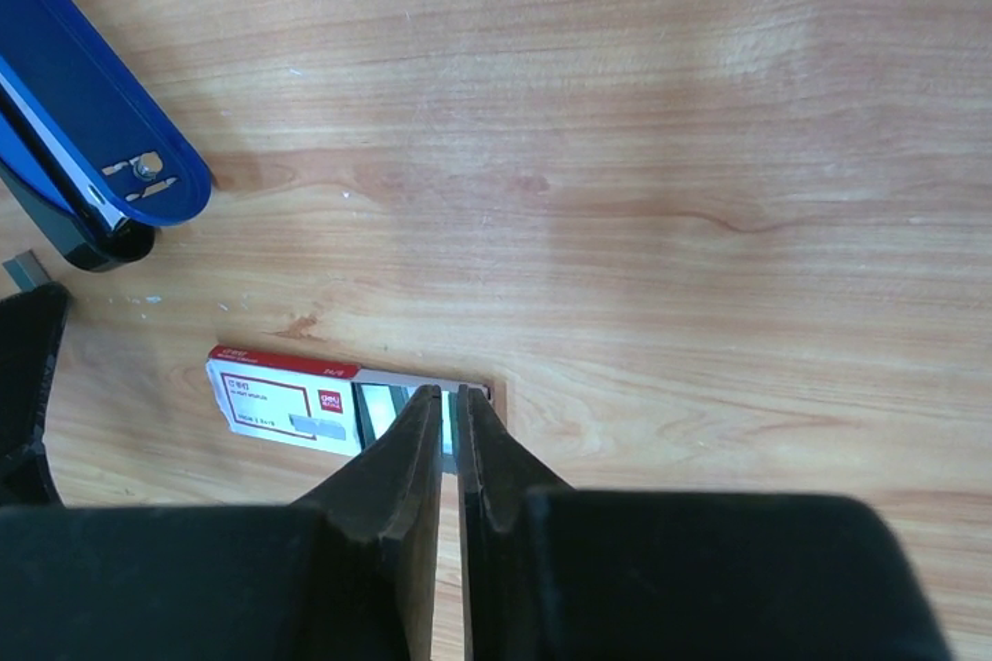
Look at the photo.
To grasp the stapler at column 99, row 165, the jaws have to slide left.
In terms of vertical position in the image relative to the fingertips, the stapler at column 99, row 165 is further up.
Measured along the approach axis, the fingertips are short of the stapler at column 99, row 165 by 0.075m.
